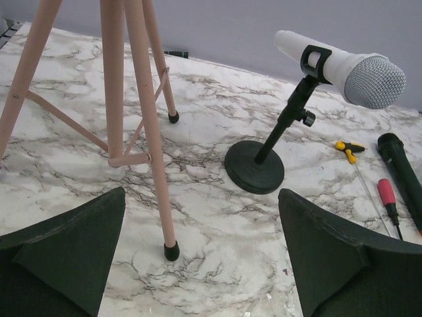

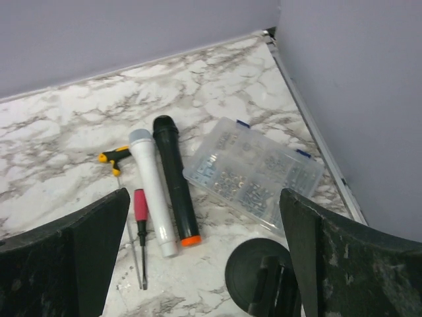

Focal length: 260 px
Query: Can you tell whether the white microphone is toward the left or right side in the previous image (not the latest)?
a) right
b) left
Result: a) right
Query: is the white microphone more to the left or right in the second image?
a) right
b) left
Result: b) left
